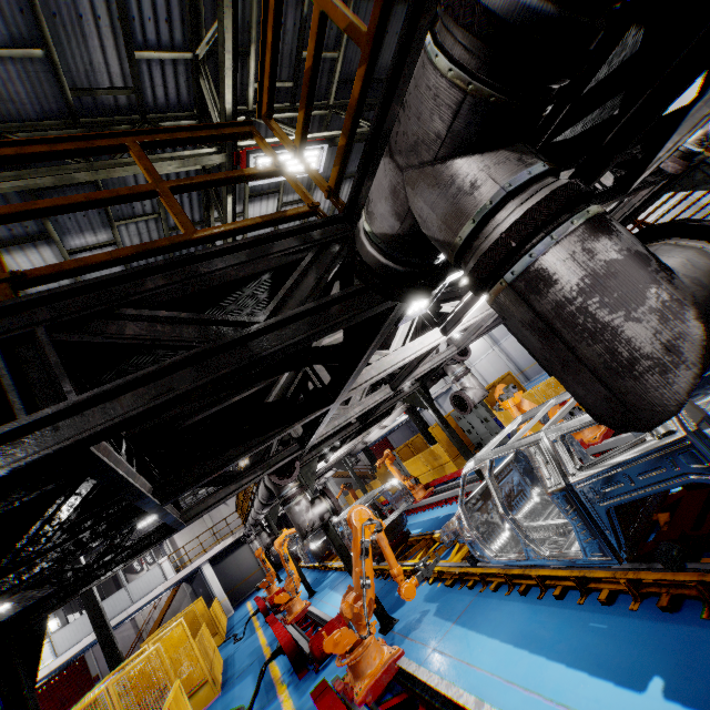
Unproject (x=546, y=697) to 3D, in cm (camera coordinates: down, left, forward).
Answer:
(318, -178, 330)

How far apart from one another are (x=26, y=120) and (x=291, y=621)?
40.0 ft

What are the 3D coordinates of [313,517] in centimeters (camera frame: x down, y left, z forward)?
(294, 75, 642)

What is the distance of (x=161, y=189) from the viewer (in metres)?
2.43

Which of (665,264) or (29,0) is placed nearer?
(665,264)

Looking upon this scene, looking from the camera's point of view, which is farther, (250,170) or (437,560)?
(437,560)

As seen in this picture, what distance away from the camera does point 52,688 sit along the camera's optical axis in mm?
27562

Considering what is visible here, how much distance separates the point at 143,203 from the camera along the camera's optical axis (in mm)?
7027

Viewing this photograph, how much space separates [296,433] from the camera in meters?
5.84

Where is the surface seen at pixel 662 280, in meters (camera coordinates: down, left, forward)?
(-0.23, -0.94, 1.09)

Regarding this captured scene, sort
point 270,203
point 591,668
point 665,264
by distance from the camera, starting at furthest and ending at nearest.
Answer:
point 270,203 > point 591,668 > point 665,264

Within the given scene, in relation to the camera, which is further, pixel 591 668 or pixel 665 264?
pixel 591 668

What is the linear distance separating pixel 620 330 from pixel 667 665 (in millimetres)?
3550

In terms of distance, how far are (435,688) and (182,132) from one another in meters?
5.80

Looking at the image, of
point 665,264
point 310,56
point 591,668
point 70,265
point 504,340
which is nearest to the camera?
point 665,264

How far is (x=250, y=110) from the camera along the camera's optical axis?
21.8ft

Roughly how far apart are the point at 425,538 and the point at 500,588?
166 inches

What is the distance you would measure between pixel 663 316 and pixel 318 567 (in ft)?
61.7

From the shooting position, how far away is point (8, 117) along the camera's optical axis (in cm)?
488

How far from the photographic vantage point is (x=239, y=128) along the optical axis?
9.87 feet

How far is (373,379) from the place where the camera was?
4418 millimetres

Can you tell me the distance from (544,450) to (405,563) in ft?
20.7

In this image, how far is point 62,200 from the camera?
2164 millimetres
